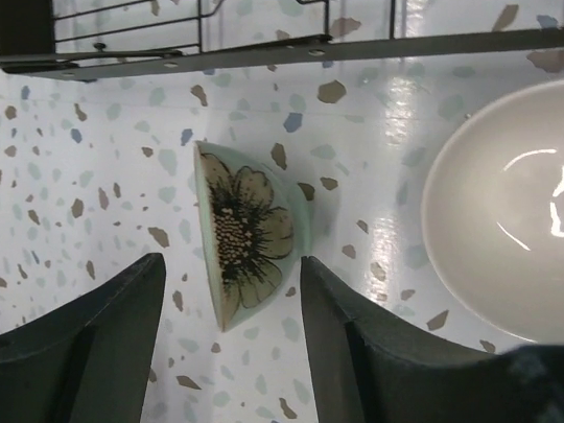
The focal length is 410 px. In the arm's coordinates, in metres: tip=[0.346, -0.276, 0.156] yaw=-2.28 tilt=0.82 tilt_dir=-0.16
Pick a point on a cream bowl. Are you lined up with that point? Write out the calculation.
Cream bowl: at (501, 204)
Going straight down, the gripper lands at: (345, 200)
Offset right in the picture ≈ 0.092 m
Offset up in the picture ≈ 0.006 m
Picture right, in the arm's axes = (cos(yaw), sin(yaw)) = (cos(-2.28), sin(-2.28)) = (-0.651, -0.759)
Picture up, in the arm's axes = (-sin(yaw), cos(yaw)) = (0.759, -0.651)
Move = offset right * picture right + offset up * picture up = 0.092 * (-0.651, -0.759) + 0.006 * (0.759, -0.651) = (-0.055, -0.074) m
Target = tip + move = (0.346, -0.276) + (-0.055, -0.074) = (0.291, -0.350) m
Length of the move = sqrt((-0.055)^2 + (-0.074)^2) = 0.092 m
Lined up (within 0.02 m)? 0.092 >= 0.02, so no
